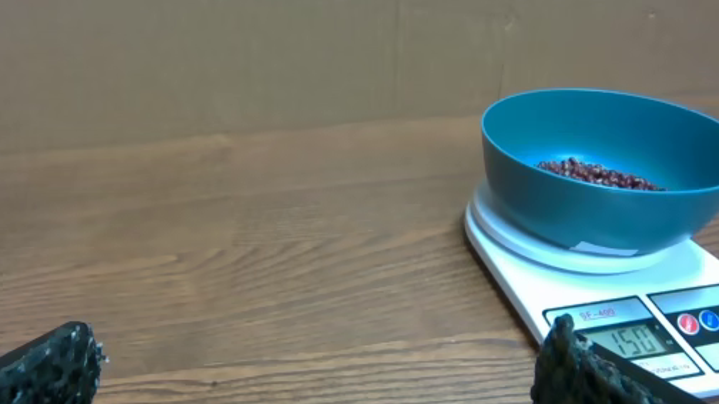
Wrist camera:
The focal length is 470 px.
Please estimate how far the scale at x=662, y=304 lies ahead of the gripper tips along its pointing axis. 16 centimetres.
To center the gripper on the bowl at x=654, y=140, go left or right? Right.
depth of the bowl at x=654, y=140 37 centimetres.
